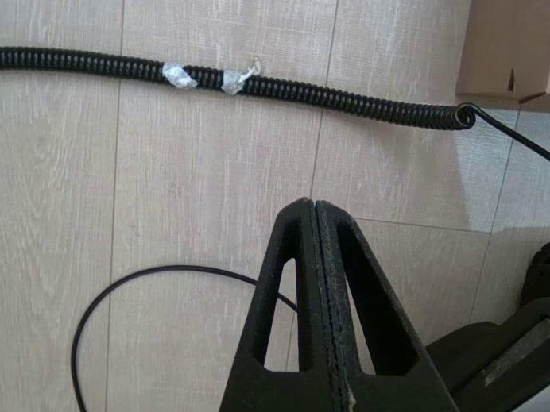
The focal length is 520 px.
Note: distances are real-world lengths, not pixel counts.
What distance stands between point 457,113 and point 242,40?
20.9 cm

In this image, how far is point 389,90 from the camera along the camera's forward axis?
50.8 centimetres

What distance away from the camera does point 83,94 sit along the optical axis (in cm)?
51.6

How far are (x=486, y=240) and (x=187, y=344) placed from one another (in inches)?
13.36

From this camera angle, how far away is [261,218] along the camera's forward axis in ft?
1.767

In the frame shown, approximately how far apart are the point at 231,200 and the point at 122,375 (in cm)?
23.9

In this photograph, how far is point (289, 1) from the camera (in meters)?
0.494

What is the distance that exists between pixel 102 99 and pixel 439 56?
0.329 metres

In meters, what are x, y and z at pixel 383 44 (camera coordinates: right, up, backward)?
(0.102, 0.152, -0.500)

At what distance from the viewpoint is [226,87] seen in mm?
496

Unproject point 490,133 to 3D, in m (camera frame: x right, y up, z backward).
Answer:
(0.212, 0.070, -0.516)

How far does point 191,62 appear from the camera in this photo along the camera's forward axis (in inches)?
20.01

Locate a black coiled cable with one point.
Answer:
(196, 82)

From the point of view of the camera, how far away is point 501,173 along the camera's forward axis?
52.4cm

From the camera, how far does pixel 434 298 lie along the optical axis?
0.554m
